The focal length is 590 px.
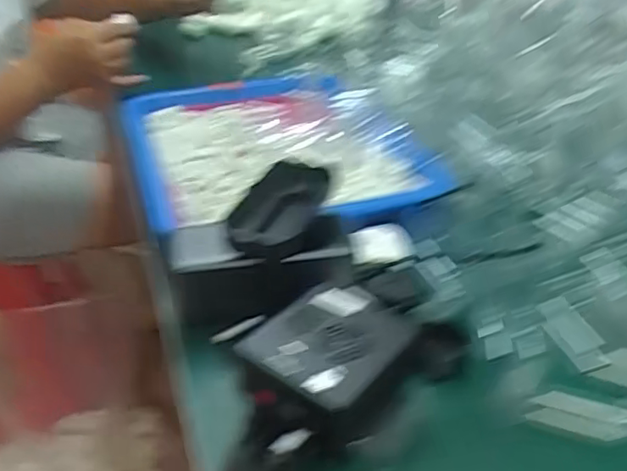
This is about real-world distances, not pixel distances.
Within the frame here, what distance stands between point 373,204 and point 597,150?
270 millimetres

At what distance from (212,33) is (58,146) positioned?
30.9cm

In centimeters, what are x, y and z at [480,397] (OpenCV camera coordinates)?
(9.8, 9.5, 34.9)

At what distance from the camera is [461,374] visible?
0.36m

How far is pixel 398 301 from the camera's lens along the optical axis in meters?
0.40

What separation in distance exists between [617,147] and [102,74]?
0.59 m

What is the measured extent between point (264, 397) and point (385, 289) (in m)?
0.13

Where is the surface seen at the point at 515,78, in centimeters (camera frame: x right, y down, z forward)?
(26.1, -20.3, 76.6)

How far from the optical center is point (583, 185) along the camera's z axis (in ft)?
1.78

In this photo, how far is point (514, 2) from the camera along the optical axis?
112.6 centimetres

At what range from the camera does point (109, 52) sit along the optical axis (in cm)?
72.8

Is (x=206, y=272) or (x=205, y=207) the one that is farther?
(x=205, y=207)

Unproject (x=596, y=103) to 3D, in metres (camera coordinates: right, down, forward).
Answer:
(0.311, -0.145, 0.653)

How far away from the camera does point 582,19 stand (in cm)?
103.4

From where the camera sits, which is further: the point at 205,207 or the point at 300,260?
the point at 205,207

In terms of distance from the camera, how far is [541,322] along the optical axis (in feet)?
1.32

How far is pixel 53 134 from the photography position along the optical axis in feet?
3.00

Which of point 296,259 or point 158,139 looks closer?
point 296,259

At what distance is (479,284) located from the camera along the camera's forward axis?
43.1 centimetres

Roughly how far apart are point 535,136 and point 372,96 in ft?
0.60

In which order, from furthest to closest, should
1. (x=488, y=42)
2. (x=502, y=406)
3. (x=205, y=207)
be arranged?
(x=488, y=42), (x=205, y=207), (x=502, y=406)

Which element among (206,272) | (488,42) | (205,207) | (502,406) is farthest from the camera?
(488,42)

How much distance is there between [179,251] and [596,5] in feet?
3.18
